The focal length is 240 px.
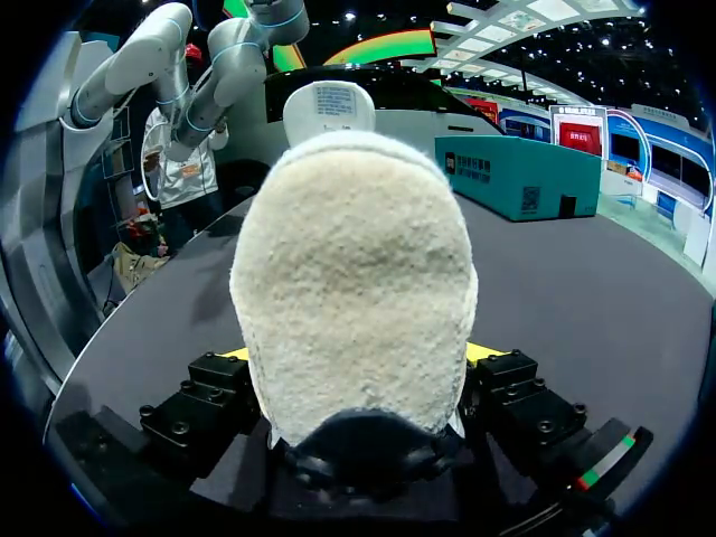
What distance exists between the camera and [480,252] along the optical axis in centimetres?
25.4

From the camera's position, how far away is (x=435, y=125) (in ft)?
7.438

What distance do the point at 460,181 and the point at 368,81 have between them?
7.638 feet

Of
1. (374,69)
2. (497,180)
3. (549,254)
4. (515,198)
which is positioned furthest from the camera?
(374,69)

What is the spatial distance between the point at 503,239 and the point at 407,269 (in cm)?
28.6

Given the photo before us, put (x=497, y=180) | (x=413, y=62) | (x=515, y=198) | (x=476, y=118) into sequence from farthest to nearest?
1. (x=413, y=62)
2. (x=476, y=118)
3. (x=497, y=180)
4. (x=515, y=198)

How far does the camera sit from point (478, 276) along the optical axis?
8.30 inches

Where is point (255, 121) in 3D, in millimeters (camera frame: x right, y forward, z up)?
(-1182, 2111, 1500)

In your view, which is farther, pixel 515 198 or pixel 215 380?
pixel 515 198

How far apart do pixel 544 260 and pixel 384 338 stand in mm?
265

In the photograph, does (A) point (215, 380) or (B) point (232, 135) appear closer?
(A) point (215, 380)

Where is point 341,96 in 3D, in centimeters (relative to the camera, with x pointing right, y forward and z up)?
(-1.5, 13.6, 11.0)

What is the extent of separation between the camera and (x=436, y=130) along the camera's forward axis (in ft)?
7.523

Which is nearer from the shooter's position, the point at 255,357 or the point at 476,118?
the point at 255,357

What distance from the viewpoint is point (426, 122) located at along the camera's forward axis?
2249 mm

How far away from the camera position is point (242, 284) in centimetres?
5.6

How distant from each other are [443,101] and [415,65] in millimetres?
3904

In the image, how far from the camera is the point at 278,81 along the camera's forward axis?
76.98 inches

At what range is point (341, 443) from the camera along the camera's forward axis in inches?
1.88

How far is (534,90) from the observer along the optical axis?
14.994 ft

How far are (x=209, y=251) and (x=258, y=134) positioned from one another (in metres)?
2.429

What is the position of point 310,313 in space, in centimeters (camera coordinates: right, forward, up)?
(-1.2, 5.3, -1.3)

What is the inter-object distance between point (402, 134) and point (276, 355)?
8.717 ft
